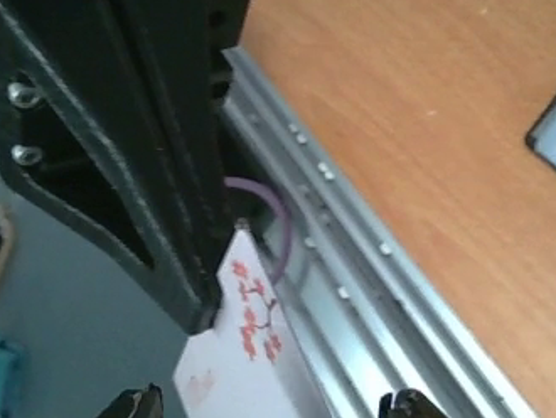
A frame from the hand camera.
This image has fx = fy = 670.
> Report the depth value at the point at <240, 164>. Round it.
~0.48 m
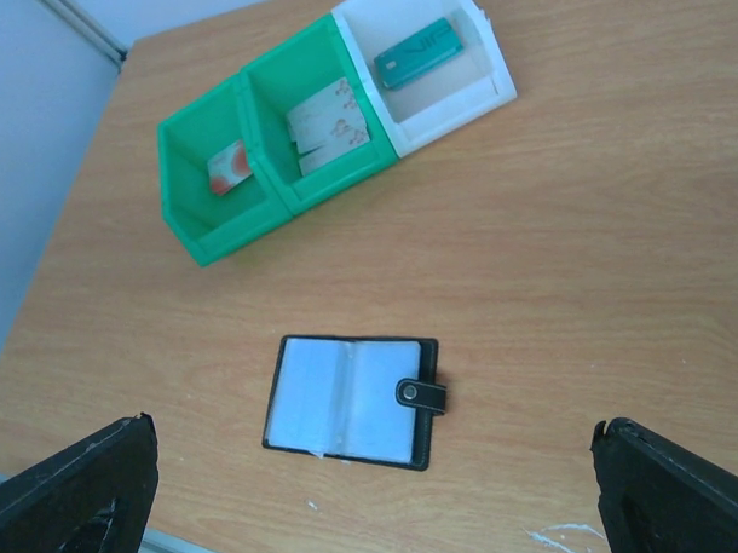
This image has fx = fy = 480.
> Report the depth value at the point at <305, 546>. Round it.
~0.38 m
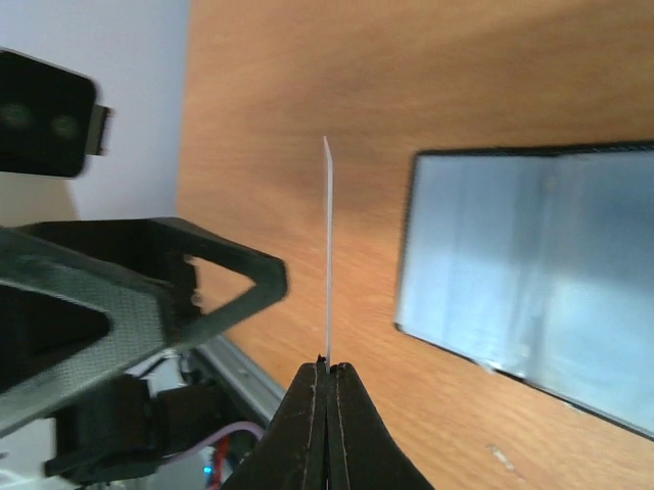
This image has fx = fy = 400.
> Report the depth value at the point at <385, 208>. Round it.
~0.25 m
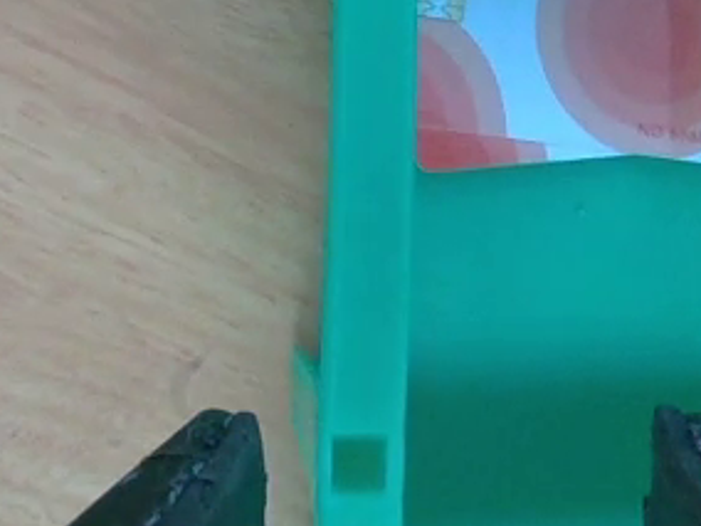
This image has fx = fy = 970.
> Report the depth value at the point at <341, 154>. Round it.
~0.13 m
